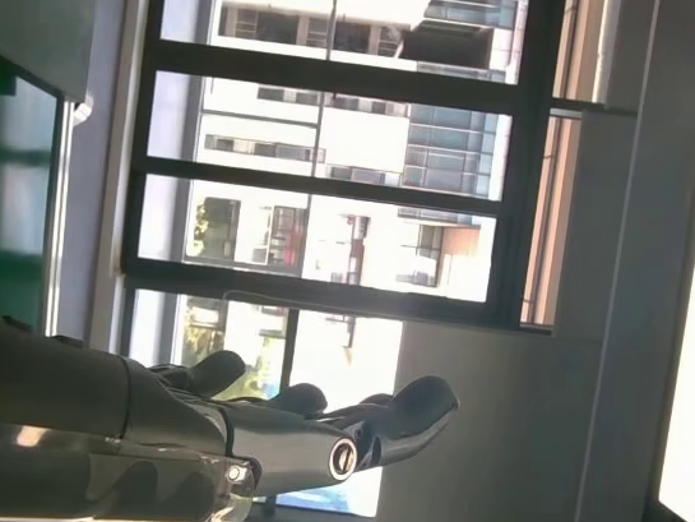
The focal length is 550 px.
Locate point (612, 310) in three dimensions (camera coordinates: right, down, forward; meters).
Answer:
(1.047, 0.197, 2.262)

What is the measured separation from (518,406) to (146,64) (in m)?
2.146

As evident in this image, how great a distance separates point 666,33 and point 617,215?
720mm

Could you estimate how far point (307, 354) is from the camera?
246.7 centimetres

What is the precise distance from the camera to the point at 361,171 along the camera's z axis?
2.422 metres

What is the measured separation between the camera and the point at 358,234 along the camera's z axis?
243.8cm

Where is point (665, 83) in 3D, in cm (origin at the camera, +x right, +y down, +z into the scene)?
(123.2, -69.3, 222.0)

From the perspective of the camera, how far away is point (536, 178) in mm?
2328

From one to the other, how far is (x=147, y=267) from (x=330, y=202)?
86.5cm

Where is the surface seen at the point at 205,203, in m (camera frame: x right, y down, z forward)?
(-0.653, -0.264, 2.480)

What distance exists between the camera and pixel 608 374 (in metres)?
2.270

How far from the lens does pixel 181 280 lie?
238.2 cm

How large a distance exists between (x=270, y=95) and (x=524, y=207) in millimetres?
1198

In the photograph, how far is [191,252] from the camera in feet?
8.189

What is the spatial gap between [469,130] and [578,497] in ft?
5.145

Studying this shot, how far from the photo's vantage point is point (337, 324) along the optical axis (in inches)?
96.33

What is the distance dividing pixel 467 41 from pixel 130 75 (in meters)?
1.431

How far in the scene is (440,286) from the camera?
7.953 feet
